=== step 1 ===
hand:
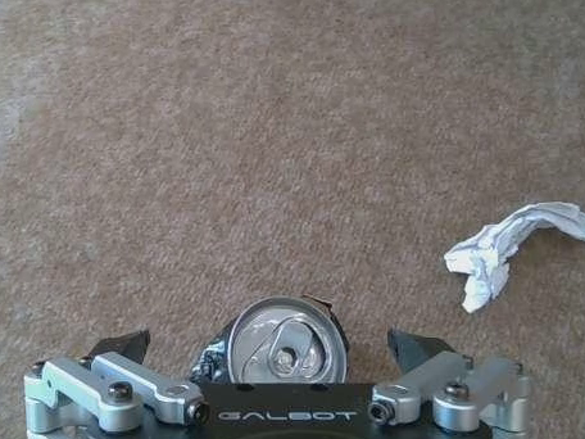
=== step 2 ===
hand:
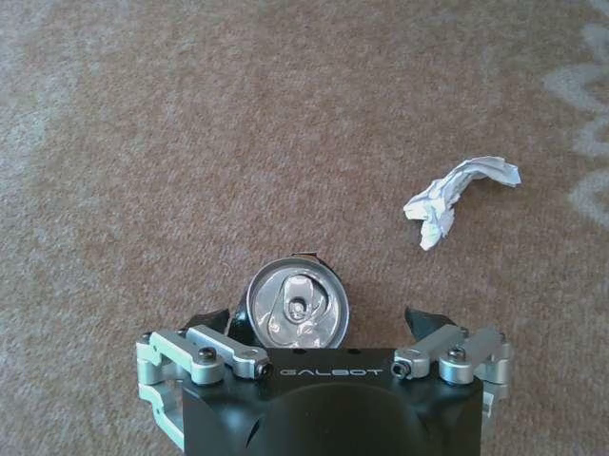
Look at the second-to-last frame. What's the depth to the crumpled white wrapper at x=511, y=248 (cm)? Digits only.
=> 26.9
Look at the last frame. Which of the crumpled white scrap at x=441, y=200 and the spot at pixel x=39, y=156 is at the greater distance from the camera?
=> spot at pixel x=39, y=156
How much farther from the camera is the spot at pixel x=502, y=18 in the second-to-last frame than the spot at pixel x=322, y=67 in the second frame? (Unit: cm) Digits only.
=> 5.1
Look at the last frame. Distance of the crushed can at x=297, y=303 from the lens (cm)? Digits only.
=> 19.5
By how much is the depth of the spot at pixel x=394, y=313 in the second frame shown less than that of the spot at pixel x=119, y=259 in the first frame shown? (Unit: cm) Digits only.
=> 5.3
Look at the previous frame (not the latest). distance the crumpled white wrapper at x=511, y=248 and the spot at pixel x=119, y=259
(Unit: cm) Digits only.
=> 21.1
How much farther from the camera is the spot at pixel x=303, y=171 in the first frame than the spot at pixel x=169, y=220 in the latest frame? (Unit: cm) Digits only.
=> 4.4
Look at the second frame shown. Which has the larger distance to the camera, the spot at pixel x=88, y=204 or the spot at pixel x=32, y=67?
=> spot at pixel x=32, y=67
